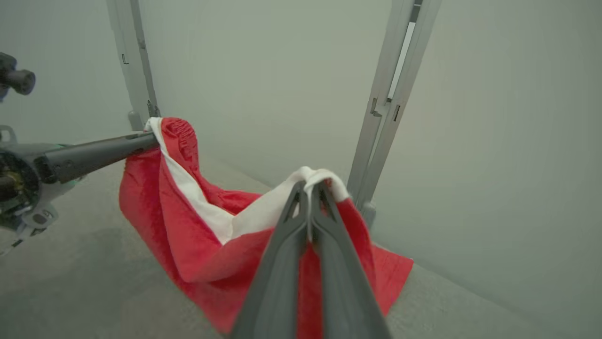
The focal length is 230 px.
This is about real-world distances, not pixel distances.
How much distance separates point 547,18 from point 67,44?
48.39 inches

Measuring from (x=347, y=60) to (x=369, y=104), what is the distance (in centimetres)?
10.5

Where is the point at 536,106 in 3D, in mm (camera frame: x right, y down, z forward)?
(388, -102, 364)

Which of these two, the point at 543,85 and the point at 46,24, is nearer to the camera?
the point at 543,85

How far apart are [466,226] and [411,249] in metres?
0.141

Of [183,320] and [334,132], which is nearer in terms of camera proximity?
[183,320]

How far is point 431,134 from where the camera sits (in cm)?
46.4

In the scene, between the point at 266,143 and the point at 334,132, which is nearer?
the point at 334,132

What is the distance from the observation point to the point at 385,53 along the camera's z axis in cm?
45.7

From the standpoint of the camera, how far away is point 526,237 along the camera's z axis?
1.420 feet

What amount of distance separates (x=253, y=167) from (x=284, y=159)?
139 mm

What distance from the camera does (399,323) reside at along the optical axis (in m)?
0.254

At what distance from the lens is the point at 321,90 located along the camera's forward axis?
1.821ft

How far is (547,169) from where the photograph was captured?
0.383m

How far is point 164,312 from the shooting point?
8.82 inches

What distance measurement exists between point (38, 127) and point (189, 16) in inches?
25.35

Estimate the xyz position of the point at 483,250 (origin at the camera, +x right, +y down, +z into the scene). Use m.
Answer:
(0.392, 0.175, 0.484)

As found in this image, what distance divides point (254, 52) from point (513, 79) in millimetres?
559

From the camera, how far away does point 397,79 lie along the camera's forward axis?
0.462 m

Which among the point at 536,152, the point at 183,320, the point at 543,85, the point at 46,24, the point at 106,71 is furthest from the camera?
the point at 106,71

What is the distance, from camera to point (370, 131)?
529mm

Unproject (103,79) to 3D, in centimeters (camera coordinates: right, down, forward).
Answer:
(-74.4, -33.7, 85.5)

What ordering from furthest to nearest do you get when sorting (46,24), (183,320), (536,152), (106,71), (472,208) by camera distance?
(106,71)
(46,24)
(472,208)
(536,152)
(183,320)
